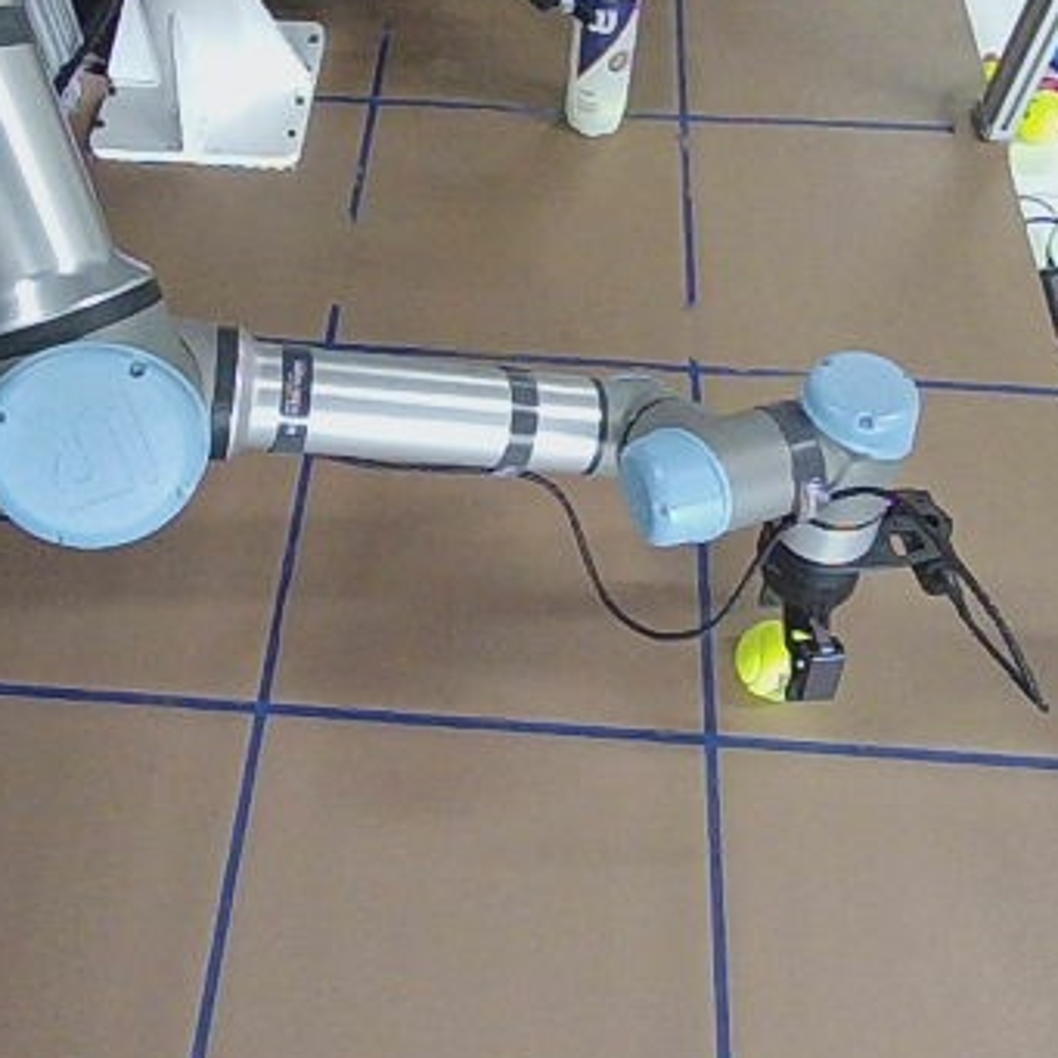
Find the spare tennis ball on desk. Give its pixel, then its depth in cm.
(1044, 116), 154.5 cm
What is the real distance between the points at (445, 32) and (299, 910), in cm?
110.7
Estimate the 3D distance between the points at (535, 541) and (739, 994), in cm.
42.0
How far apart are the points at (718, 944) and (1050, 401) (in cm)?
66.6
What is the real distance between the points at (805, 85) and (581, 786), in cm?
96.3
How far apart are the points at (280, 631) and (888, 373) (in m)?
0.596
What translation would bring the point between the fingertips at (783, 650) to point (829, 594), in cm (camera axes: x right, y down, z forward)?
0.3, -7.0, -12.1
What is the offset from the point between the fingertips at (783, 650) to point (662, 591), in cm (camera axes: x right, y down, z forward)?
-8.7, -3.2, 10.6
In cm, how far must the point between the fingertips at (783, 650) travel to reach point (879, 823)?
16.2
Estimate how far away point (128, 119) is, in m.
1.433
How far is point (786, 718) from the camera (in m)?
1.016
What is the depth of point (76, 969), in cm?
90.2
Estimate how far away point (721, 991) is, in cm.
89.3
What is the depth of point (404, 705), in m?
1.023
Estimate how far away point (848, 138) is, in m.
1.445
